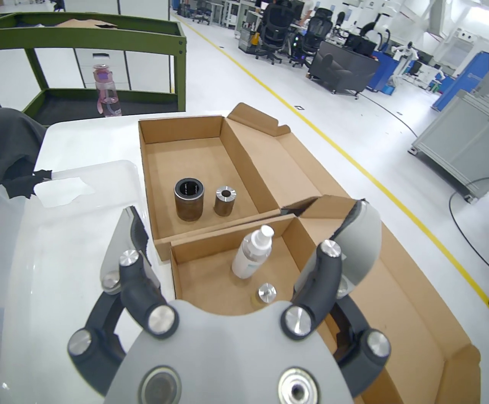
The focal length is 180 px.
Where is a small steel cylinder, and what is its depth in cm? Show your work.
Pixel: (225, 201)
Edges: (220, 215), (228, 186)
Size in the image = √((228 − 220)² + (215 − 186)²) = 30 px
Physical size ≈ 6.1 cm
Depth = focal length × physical size ÷ size in the image = 180 × 6.1 ÷ 30 = 36.6 cm
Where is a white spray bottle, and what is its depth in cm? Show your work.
Pixel: (251, 253)
Edges: (240, 245), (267, 258)
Size in the image = √((267 − 240)² + (258 − 245)²) = 30 px
Physical size ≈ 4.0 cm
Depth = focal length × physical size ÷ size in the image = 180 × 4.0 ÷ 30 = 24.0 cm
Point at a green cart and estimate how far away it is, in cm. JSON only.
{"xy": [97, 39], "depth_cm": 49.7}
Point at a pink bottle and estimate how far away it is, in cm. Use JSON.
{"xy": [106, 89], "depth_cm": 73.0}
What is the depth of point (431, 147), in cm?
201.8
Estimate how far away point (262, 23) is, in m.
3.295
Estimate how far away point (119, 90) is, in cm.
88.8
